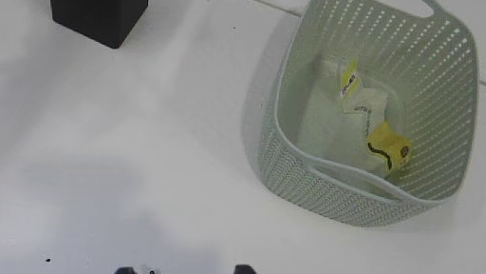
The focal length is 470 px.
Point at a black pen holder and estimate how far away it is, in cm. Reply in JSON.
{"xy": [101, 6], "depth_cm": 42.1}
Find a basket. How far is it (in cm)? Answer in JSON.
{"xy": [421, 58], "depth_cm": 46.0}
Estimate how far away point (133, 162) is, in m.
0.412
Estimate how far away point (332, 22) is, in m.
0.467
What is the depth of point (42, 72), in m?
0.441
